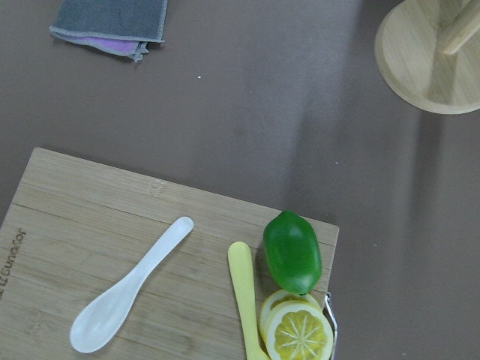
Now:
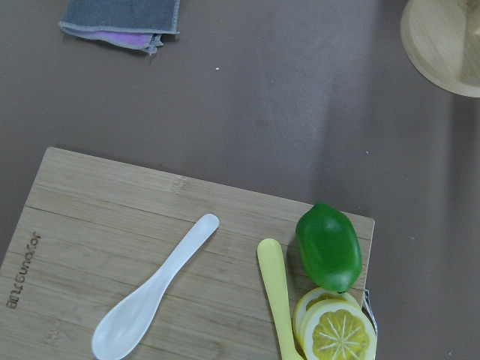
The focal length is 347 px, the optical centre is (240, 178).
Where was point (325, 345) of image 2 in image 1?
[286, 342]
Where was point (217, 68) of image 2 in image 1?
[199, 77]
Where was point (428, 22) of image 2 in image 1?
[401, 41]
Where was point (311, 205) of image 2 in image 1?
[279, 212]
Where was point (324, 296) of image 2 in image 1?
[288, 297]
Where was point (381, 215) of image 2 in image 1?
[346, 222]
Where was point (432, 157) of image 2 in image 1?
[397, 170]
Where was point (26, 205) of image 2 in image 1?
[13, 203]
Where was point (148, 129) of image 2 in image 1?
[131, 133]
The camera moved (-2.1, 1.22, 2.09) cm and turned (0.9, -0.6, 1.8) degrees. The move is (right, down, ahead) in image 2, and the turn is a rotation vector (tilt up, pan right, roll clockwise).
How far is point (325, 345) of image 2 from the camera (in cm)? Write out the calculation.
Match in image 1: (286, 342)
Lens distortion: small
Without the rotation = (286, 342) rotated by (-0.9, 0.6, -1.8) degrees = (295, 347)
Parallax in x = 295 - 325 = -30 px
Pixels from centre = 295 - 240 = 55 px
Depth = (focal length · move right - pixels from centre · move ahead) / parallax = (347 · (-2.1) - 55 · 2.09) / (-30) = (-728.7 - 114.95) / (-30) = -843.65 / (-30) = 28.1 cm
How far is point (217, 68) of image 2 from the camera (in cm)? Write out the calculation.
Match in image 1: (199, 77)
Lens distortion: small
Without the rotation = (199, 77) rotated by (-0.9, 0.6, -1.8) degrees = (200, 84)
Parallax in x = 200 - 217 = -17 px
Pixels from centre = 200 - 240 = -40 px
Depth = (focal length · move right - pixels from centre · move ahead) / parallax = (347 · (-2.1) - (-40) · 2.09) / (-17) = (-728.7 - (-83.6)) / (-17) = -645.1 / (-17) = 37.9 cm
